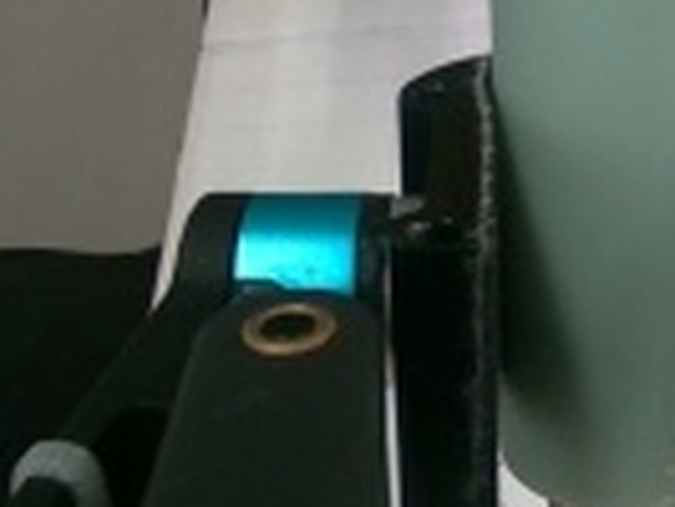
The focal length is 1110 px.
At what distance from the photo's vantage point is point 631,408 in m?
0.09

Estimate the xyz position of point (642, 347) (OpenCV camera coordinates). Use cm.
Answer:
(2.5, 0.8, 9.1)

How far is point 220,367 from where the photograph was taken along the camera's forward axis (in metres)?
0.07

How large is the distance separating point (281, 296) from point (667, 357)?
36 mm

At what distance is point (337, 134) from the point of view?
39.2 cm

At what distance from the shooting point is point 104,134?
1.31 m

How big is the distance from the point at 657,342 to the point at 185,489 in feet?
0.15

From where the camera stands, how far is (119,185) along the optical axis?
126.6cm

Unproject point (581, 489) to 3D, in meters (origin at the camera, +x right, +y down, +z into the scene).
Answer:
(0.022, 0.021, 0.098)

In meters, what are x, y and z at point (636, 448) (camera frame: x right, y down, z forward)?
(0.026, 0.017, 0.095)

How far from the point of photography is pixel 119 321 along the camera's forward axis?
492 mm

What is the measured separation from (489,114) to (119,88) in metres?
1.30

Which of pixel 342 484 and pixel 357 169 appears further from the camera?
pixel 357 169

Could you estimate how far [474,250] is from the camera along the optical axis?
7.5cm

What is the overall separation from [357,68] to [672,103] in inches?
13.05

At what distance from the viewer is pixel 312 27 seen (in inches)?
16.76

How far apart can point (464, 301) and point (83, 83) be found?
1.34m

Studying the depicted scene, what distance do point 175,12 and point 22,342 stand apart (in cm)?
98.1

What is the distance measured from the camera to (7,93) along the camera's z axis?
1379 millimetres
